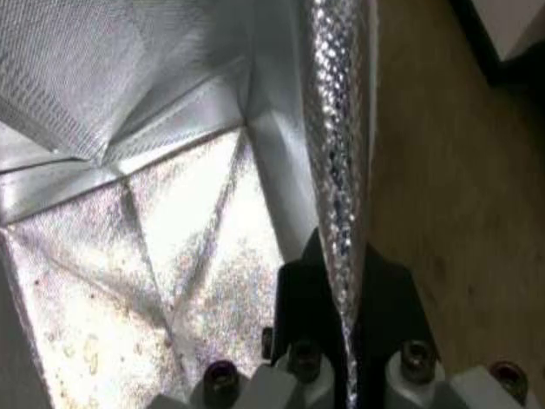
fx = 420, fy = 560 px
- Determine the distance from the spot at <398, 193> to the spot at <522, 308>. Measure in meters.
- 0.309 m
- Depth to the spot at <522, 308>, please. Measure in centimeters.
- 81.8 cm
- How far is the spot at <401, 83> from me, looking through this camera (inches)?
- 37.5 in
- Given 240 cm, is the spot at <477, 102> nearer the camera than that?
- yes
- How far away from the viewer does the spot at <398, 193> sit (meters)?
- 0.859 m
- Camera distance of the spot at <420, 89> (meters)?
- 0.958 m
